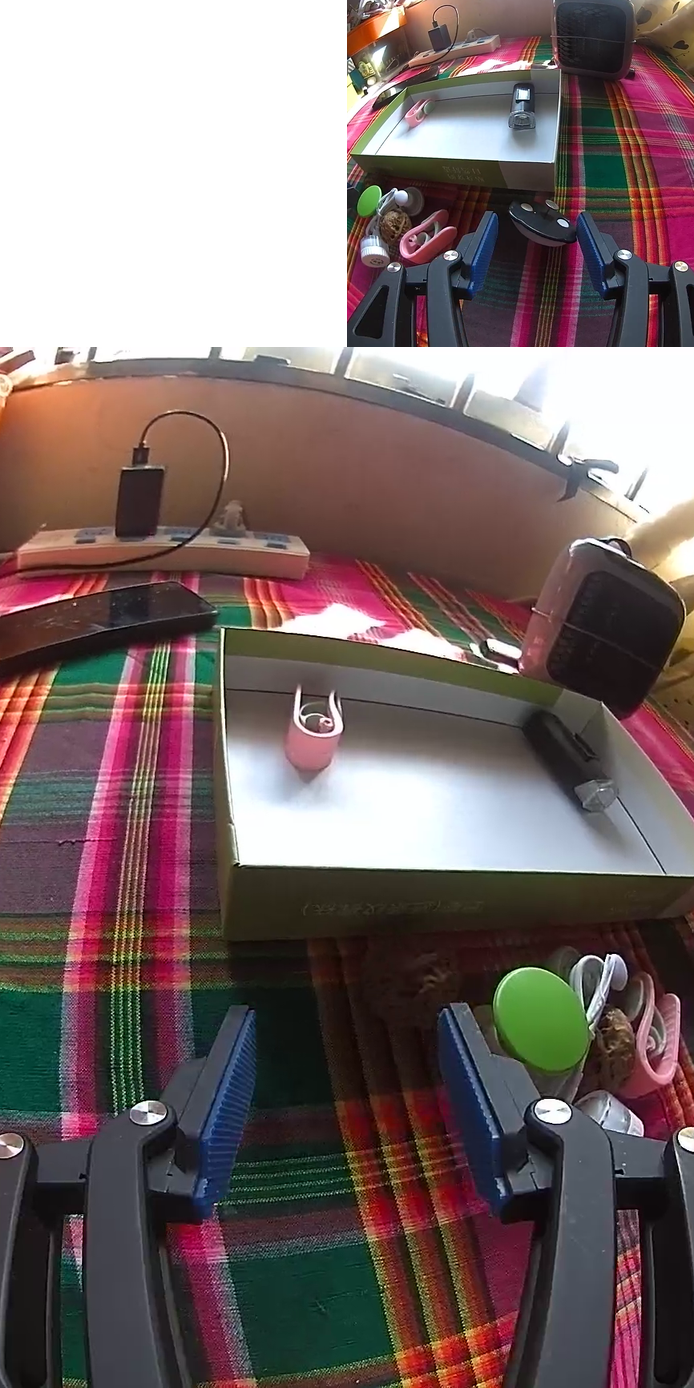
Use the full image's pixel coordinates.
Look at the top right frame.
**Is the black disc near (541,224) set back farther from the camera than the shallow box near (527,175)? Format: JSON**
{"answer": false}

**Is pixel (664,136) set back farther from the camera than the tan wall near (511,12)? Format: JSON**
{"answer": false}

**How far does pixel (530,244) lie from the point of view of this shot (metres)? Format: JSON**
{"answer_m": 0.133}

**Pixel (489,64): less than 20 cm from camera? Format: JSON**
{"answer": false}

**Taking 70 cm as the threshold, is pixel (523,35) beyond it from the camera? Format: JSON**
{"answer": false}

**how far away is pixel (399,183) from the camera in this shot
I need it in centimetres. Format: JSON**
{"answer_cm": 18.8}

